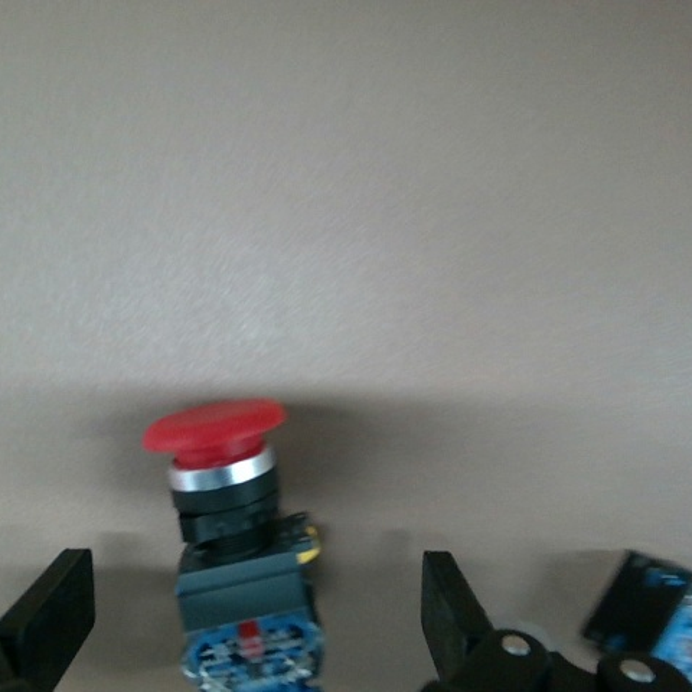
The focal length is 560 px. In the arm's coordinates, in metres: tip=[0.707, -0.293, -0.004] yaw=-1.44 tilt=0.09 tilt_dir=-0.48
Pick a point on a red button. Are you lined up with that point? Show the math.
Red button: at (218, 492)
Where the gripper would land: (259, 563)
Offset right in the picture ≈ -0.009 m
Offset up in the picture ≈ 0.027 m
Picture right, in the arm's axes = (cos(yaw), sin(yaw)) = (cos(-1.44), sin(-1.44)) = (0.130, -0.991)
Picture up, in the arm's axes = (-sin(yaw), cos(yaw)) = (0.991, 0.130)
Move = offset right × picture right + offset up × picture up = -0.009 × (0.130, -0.991) + 0.027 × (0.991, 0.130) = (0.026, 0.012) m
Target = tip + move = (0.707, -0.293) + (0.026, 0.012) = (0.733, -0.281) m
Distance to move = √(0.026² + 0.012²) = 0.029 m
Lined up (within 0.02 m)? 0.029 ≥ 0.02, so no
